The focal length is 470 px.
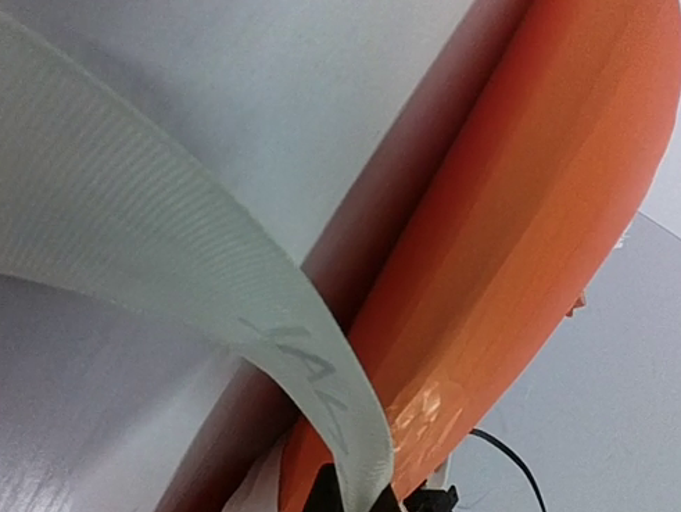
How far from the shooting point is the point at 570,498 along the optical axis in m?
0.65

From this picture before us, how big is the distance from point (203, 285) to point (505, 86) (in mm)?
105

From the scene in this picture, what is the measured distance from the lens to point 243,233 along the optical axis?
0.07 metres

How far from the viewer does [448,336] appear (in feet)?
0.38

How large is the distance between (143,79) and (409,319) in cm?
8.9

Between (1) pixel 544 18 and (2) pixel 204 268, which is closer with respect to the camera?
(2) pixel 204 268

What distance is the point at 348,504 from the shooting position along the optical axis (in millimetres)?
76

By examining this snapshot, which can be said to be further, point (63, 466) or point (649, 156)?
point (649, 156)

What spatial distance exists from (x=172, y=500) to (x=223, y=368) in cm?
5.6

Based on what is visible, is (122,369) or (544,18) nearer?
(122,369)

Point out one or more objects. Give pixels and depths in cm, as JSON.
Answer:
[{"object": "orange paper", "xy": [534, 219], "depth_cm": 11.3}, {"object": "ribbon", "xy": [201, 275], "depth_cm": 7.0}]

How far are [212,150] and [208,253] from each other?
1.5 centimetres

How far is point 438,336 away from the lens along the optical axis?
4.56 inches

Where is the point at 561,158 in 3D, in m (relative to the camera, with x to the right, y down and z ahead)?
(0.058, -0.025, 0.112)

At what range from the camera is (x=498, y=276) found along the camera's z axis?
115 millimetres

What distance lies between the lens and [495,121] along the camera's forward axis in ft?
0.41

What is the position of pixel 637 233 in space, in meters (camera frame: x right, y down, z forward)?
(0.548, -0.037, 0.754)

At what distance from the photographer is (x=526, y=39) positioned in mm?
129
